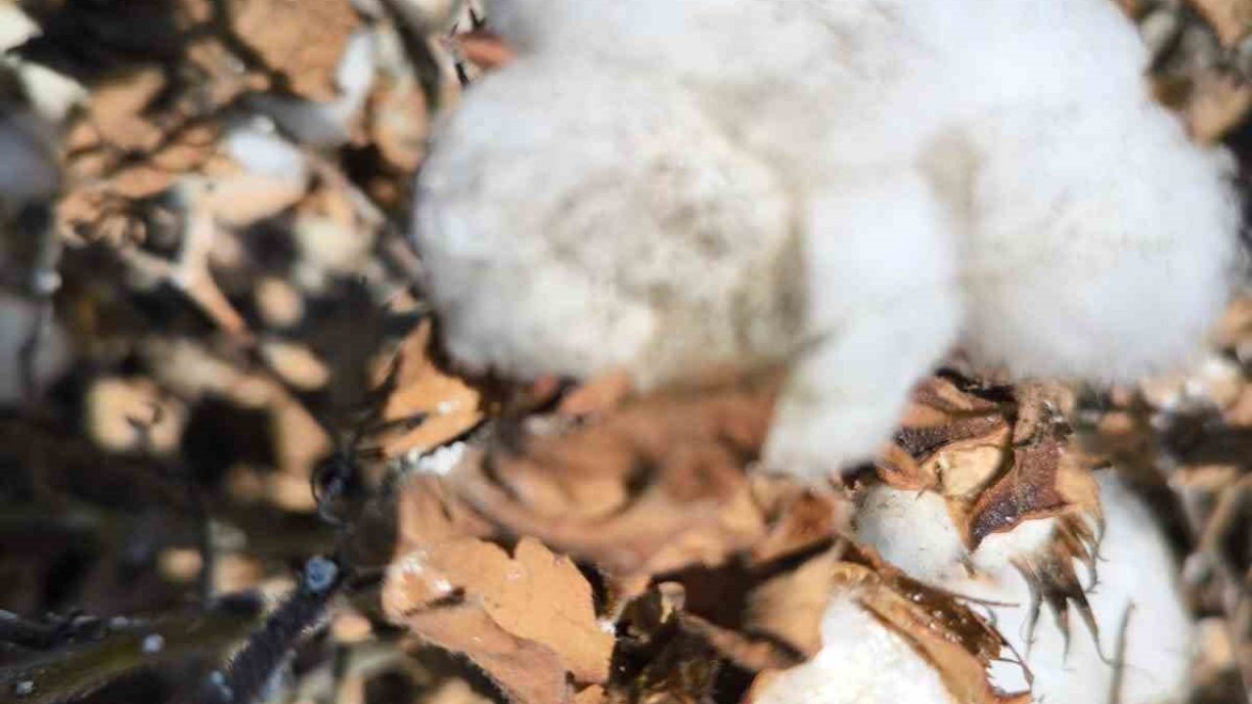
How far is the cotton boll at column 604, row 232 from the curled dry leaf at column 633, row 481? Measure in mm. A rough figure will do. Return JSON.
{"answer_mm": 27}
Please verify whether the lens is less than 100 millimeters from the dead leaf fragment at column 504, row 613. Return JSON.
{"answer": false}
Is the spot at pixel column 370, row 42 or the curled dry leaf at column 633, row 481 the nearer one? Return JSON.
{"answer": "curled dry leaf at column 633, row 481"}
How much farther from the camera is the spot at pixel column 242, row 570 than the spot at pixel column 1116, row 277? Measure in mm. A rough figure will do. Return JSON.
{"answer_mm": 70}
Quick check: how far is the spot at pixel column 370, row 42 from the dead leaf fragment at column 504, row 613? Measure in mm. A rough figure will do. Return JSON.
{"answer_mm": 95}
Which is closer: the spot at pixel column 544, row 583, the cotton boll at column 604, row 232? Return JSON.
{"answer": "cotton boll at column 604, row 232"}
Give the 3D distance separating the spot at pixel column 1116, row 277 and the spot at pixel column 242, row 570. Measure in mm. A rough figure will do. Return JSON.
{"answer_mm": 134}
